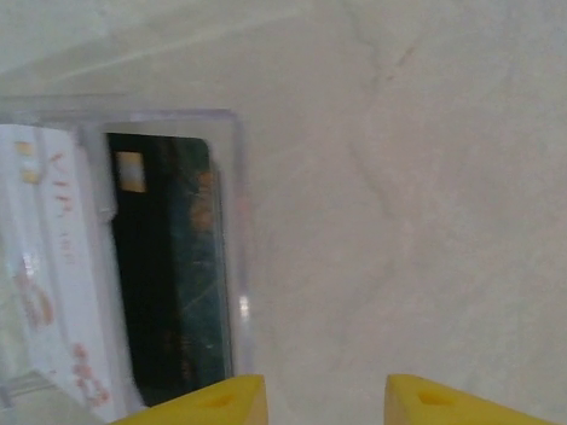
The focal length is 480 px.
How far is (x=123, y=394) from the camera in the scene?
136 millimetres

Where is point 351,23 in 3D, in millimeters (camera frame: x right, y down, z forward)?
(26, -73, 183)

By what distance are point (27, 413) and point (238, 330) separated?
0.274ft

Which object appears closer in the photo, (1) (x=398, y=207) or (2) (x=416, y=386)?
(2) (x=416, y=386)

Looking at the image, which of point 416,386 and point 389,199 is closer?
point 416,386

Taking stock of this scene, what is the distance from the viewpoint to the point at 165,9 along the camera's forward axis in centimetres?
16.1

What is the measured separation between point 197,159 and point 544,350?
25.5cm

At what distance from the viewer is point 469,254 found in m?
0.234

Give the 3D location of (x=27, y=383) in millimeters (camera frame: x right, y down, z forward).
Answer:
(-94, 63, 180)

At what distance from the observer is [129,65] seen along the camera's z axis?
16.3 cm

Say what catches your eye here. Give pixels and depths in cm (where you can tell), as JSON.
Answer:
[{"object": "clear plastic tray", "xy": [239, 232]}, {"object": "credit cards", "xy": [161, 268], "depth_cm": 13.1}]

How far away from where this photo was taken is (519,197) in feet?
0.769

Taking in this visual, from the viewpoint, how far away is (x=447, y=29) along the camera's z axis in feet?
0.646

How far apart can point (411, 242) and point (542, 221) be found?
0.083 meters

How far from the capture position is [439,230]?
0.223 meters

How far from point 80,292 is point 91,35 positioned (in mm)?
82

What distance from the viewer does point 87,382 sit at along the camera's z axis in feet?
0.474

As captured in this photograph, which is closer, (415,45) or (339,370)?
(415,45)
